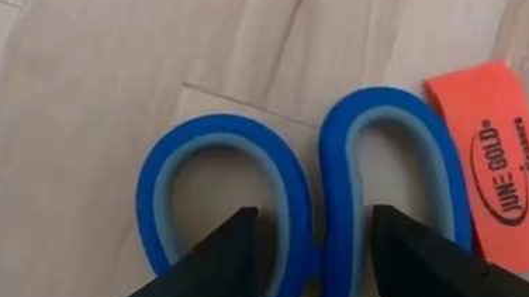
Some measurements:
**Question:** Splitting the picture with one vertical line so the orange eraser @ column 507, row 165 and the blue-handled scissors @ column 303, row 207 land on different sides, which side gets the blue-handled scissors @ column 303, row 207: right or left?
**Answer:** Left.

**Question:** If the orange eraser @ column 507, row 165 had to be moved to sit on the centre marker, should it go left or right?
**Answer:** Left.

